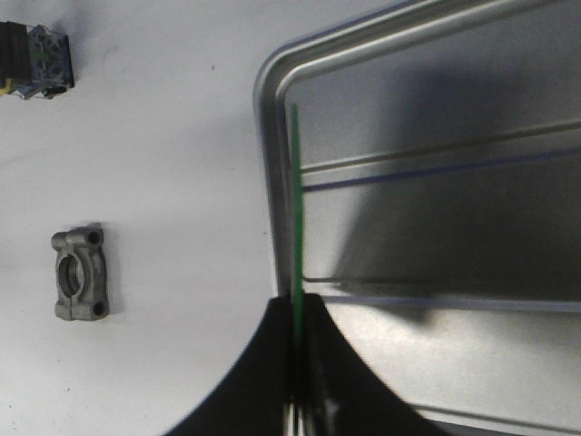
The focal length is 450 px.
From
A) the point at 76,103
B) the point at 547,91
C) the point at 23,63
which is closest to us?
the point at 547,91

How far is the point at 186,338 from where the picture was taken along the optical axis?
0.749ft

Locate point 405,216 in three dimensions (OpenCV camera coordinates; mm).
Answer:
(41, 3, 157)

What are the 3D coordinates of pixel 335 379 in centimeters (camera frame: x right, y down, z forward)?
(0.8, 2.9, 7.6)

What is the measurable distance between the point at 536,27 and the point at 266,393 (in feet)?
0.419

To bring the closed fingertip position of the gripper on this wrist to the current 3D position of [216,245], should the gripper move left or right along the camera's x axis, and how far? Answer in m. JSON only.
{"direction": "left", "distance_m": 0.037}

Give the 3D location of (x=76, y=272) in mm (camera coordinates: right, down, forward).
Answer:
(-132, 41, 283)

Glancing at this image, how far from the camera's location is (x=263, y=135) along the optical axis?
183 mm

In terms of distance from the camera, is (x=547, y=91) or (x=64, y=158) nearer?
(x=547, y=91)

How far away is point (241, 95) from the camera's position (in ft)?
0.656

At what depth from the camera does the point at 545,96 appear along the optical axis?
5.19 inches

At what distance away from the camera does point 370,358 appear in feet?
0.548

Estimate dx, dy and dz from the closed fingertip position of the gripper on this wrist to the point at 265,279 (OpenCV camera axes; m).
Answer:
(-0.013, 0.000, 0.081)

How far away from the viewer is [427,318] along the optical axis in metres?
0.154

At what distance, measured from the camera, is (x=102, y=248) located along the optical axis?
266mm

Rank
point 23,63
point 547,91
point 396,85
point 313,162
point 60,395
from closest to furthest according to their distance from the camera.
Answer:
point 547,91
point 396,85
point 313,162
point 23,63
point 60,395

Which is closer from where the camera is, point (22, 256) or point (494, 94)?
point (494, 94)

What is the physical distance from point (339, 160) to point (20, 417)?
0.328 m

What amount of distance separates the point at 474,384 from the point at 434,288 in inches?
1.28

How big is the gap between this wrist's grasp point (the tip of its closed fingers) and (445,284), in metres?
0.060

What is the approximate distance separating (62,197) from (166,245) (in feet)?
0.332

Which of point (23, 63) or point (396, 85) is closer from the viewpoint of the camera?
point (396, 85)

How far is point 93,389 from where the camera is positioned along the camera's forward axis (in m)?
0.279

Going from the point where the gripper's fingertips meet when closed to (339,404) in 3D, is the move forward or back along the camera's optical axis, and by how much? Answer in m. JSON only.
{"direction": "back", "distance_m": 0.048}

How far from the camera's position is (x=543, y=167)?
133mm

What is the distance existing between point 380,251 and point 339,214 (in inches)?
0.82

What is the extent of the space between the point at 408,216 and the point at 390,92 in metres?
0.044
